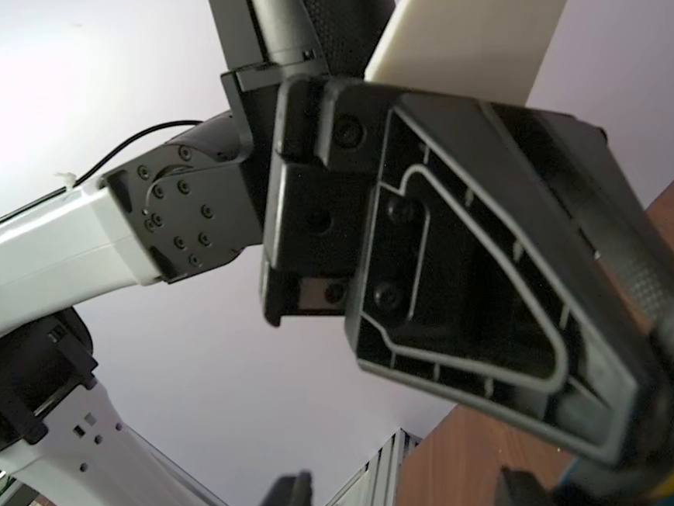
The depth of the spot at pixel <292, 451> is 76.0 centimetres.
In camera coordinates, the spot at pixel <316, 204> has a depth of 13.8 centimetres.
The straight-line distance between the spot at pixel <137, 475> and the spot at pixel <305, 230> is 35.3 centimetres.
